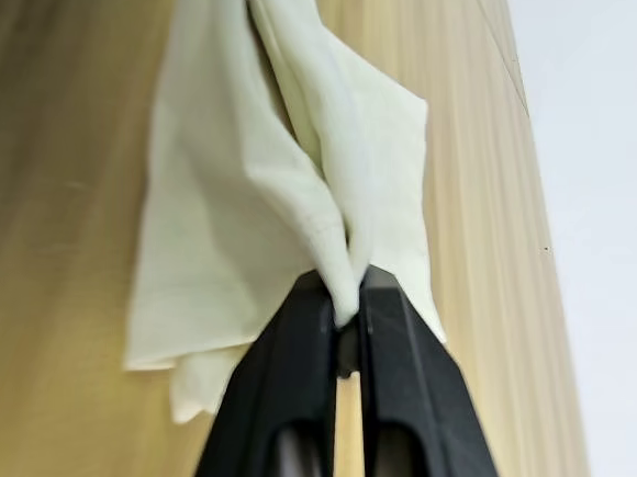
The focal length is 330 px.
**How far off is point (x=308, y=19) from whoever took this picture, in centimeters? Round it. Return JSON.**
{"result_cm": 10}

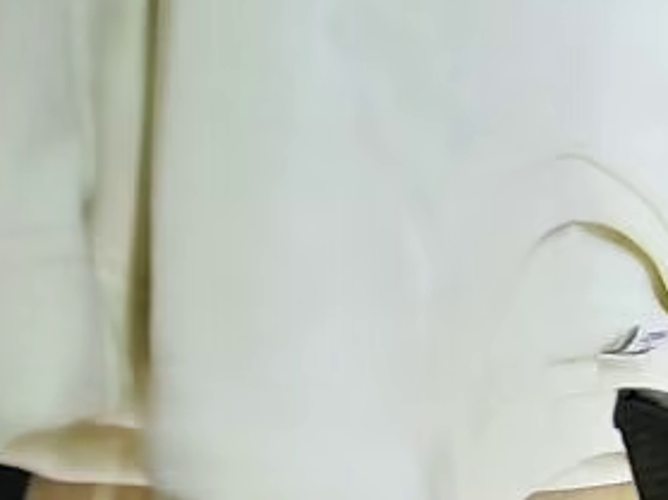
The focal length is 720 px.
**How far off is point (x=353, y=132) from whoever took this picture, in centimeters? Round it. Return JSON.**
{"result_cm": 13}

